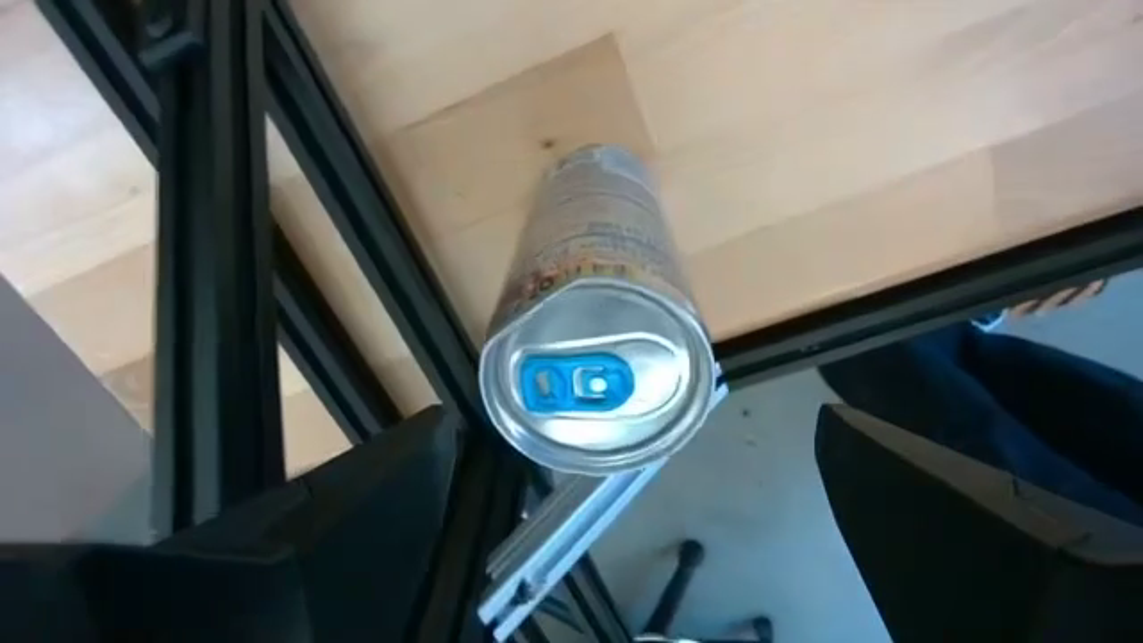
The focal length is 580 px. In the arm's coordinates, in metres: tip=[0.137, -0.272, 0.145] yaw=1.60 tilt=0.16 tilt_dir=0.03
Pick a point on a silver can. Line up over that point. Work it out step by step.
Silver can: at (590, 349)
Spot straight below the gripper: (625, 388)
Gap right in the image ≈ -0.007 m
Gap up in the image ≈ 0.007 m
Image right, in the arm's axes = (cos(yaw), sin(yaw)) = (cos(1.60), sin(1.60)) = (-0.029, 1.000)
Image up, in the arm's axes = (-sin(yaw), cos(yaw)) = (-1.000, -0.029)
Move = gap right × image right + gap up × image up = -0.007 × (-0.029, 1.000) + 0.007 × (-1.000, -0.029) = (-0.007, -0.007) m
Target = tip + move = (0.137, -0.272) + (-0.007, -0.007) = (0.130, -0.279) m
Length of the move = √((-0.007)² + (-0.007)²) = 0.010 m
Lined up before the move (within 0.02 m)? 0.010 < 0.02, so yes
